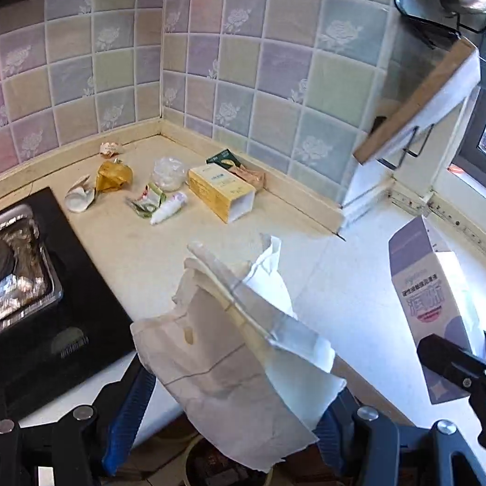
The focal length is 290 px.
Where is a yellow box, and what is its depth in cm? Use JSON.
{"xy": [228, 195], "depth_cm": 41.5}
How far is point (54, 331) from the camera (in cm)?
28.5
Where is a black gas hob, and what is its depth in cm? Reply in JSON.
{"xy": [24, 352], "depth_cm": 26.1}
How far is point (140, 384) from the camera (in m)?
0.097
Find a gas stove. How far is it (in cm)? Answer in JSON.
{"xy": [6, 319], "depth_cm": 27.7}
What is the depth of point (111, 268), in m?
0.360
